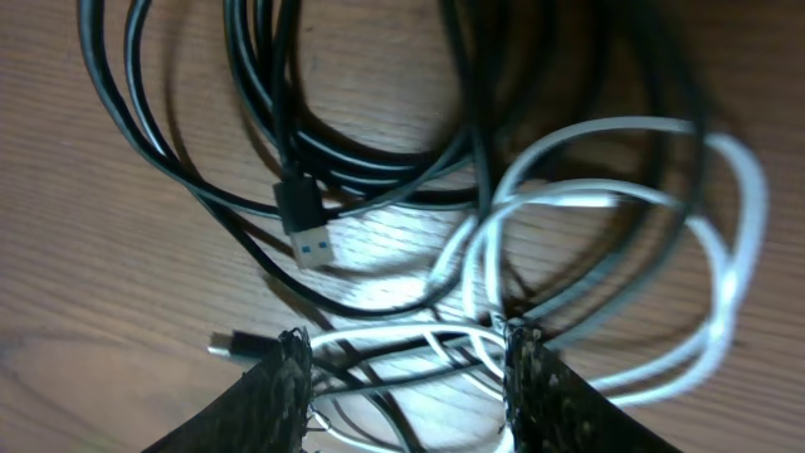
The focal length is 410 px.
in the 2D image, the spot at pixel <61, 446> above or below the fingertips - below
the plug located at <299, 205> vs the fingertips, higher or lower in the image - higher
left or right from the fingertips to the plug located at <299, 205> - left
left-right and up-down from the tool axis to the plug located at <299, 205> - 3.3 cm to the left, 2.1 cm up
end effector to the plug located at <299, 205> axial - 5.3 cm
